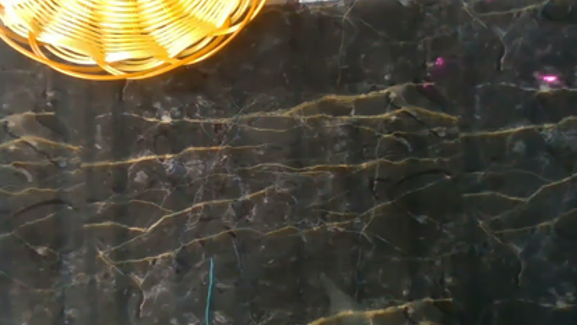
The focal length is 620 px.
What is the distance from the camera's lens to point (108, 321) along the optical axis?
406 mm

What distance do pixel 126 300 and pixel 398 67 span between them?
0.239 metres

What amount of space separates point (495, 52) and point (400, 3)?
2.82 inches

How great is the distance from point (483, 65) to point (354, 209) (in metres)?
0.129

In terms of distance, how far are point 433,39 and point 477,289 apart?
17.0 cm

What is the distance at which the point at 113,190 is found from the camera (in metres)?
0.409

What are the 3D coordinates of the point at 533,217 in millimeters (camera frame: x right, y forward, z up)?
(163, 433, -37)

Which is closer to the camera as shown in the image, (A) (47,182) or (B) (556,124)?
(A) (47,182)

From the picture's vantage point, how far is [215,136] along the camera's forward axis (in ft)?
1.364

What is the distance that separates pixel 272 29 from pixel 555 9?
189mm

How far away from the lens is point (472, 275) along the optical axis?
42.9 cm

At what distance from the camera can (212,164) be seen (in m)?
0.415

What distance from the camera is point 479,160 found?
1.413ft

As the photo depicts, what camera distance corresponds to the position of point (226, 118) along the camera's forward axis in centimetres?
41.7

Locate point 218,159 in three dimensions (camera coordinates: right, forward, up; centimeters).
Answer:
(-4.7, 41.6, 0.2)

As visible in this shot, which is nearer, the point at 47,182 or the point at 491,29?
the point at 47,182

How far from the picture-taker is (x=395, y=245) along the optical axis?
425mm

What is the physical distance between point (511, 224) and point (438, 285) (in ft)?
0.207

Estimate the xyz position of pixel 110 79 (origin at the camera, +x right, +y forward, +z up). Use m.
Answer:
(-0.110, 0.380, 0.051)

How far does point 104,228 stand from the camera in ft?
1.338
